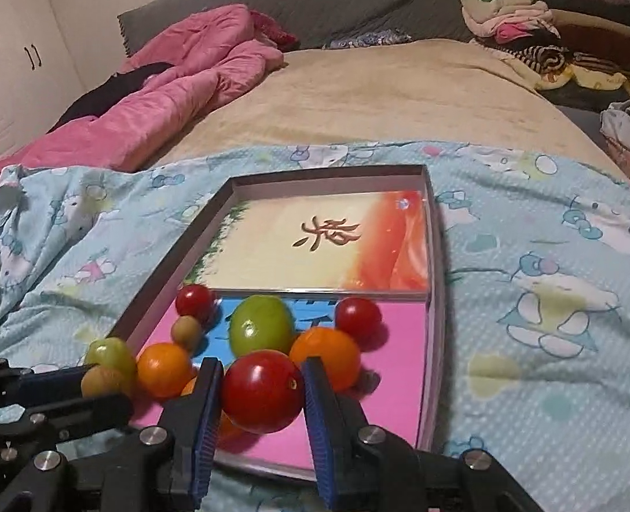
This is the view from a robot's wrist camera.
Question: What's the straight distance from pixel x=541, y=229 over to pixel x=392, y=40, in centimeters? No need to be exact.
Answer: 156

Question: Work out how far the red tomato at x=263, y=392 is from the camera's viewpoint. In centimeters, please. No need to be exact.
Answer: 10

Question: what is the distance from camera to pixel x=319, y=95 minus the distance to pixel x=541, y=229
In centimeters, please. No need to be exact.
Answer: 50

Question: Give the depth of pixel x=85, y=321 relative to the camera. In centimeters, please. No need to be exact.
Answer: 30

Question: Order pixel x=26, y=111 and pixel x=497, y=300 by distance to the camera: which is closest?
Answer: pixel x=497, y=300

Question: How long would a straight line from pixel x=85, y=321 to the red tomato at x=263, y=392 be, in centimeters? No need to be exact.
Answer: 29

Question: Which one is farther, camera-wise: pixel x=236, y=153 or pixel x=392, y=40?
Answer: pixel x=392, y=40

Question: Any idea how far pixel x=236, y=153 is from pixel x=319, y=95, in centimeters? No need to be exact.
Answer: 39

